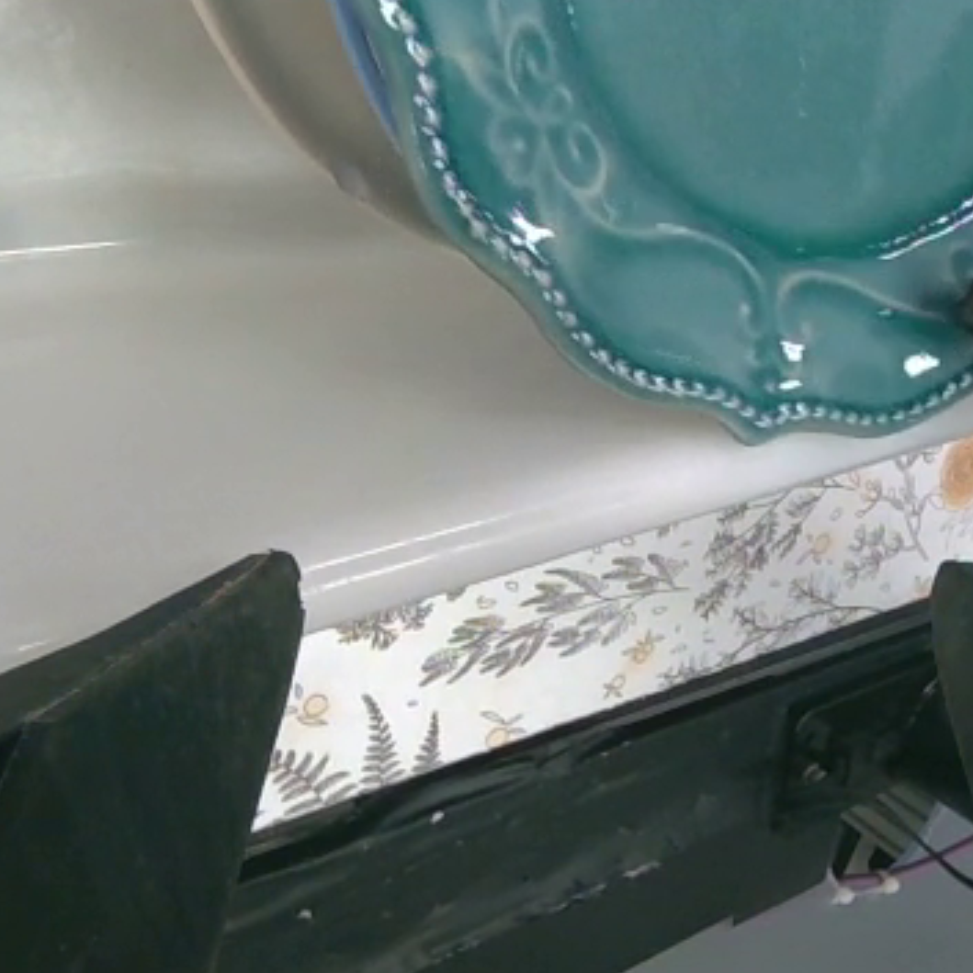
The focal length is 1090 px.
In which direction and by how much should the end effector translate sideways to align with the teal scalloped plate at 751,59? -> 24 millimetres to the right.
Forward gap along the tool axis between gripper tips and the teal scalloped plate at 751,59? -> 99 millimetres.
